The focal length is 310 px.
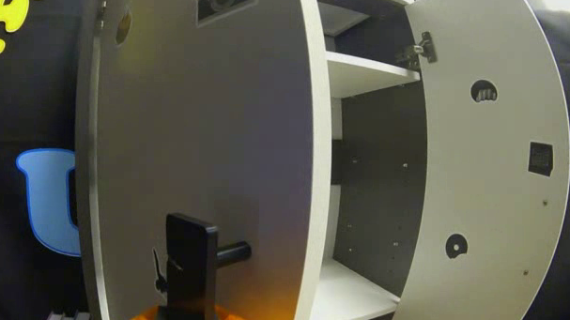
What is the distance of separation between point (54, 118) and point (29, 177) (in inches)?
7.30

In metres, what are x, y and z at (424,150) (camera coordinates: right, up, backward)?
(0.256, 0.021, -0.501)

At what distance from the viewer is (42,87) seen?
1.790 ft

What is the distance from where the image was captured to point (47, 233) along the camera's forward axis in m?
0.556

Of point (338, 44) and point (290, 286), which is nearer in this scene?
point (290, 286)

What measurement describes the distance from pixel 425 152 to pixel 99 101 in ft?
1.656

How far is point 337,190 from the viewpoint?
77.1 centimetres

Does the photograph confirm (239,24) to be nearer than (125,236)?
Yes

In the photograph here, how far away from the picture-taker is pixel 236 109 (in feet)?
0.493

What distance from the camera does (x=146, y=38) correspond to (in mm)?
205

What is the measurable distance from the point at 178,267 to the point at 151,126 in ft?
0.431

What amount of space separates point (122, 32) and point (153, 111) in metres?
0.121

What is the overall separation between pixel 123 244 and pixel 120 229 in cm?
1.6

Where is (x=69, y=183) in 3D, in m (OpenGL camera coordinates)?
(-0.514, -0.062, -0.589)

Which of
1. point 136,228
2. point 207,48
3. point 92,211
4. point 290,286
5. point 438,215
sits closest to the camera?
point 290,286

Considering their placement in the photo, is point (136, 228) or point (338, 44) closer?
point (136, 228)

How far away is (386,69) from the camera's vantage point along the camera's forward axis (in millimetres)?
481

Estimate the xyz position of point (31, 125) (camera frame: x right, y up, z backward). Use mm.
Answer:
(-600, 111, -533)

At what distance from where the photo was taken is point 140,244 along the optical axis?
0.215 m

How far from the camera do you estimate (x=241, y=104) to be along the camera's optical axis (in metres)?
0.148

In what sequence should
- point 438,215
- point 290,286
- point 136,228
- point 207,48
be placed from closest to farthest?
point 290,286
point 207,48
point 136,228
point 438,215

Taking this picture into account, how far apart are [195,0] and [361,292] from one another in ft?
2.023

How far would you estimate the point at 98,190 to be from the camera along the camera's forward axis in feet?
0.880
